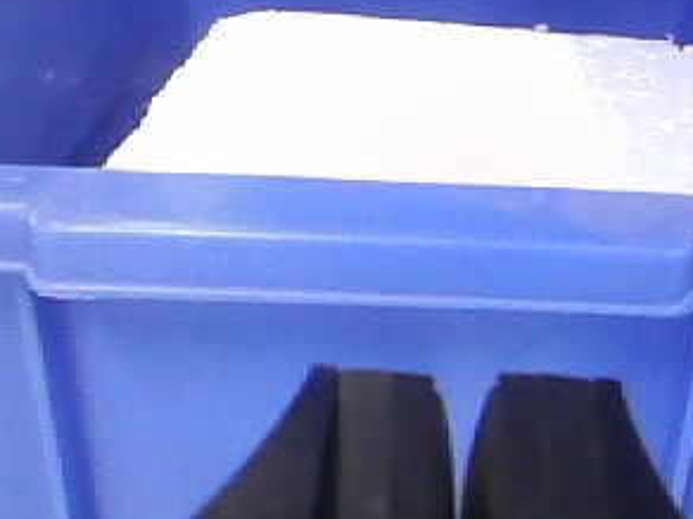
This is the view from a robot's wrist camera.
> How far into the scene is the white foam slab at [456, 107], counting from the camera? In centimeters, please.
About 48.1cm from the camera.
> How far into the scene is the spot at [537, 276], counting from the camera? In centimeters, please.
About 21.1cm from the camera.
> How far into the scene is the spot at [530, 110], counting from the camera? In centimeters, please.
About 47.8cm from the camera.
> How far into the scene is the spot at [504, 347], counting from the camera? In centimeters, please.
About 24.2cm from the camera.
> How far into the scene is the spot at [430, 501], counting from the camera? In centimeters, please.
About 9.7cm from the camera.
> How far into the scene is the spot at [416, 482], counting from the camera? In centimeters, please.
About 9.8cm from the camera.
